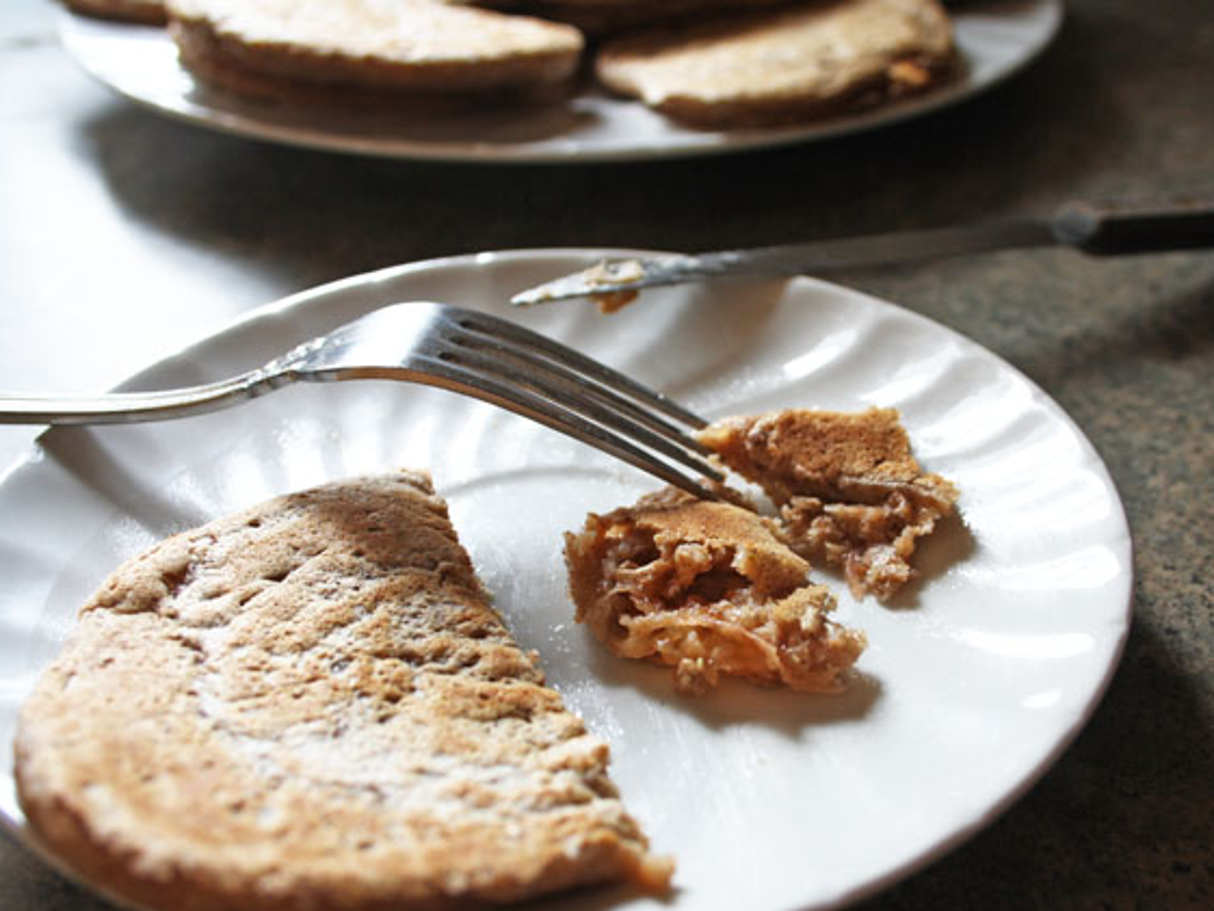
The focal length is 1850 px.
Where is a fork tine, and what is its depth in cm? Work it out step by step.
Pixel: (581, 401)
Edges: (444, 342), (726, 479)
Size in pixels = √((726 − 444)² + (479 − 342)²) = 314 px
Actual size ≈ 5.4 cm
Distance from the camera = focal length × actual size ÷ size in pixels = 1850 × 5.4 ÷ 314 = 31.8 cm
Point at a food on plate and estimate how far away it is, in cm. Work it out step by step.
Pixel: (314, 732)
Edges: (42, 687), (665, 862)
Size in pixels = √((665 − 42)² + (862 − 687)²) = 647 px
Actual size ≈ 9.1 cm
Distance from the camera = focal length × actual size ÷ size in pixels = 1850 × 9.1 ÷ 647 = 26.0 cm
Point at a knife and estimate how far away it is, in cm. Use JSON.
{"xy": [1031, 234], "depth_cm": 38.3}
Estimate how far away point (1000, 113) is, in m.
0.479
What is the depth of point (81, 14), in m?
0.447
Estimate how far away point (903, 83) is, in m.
0.423
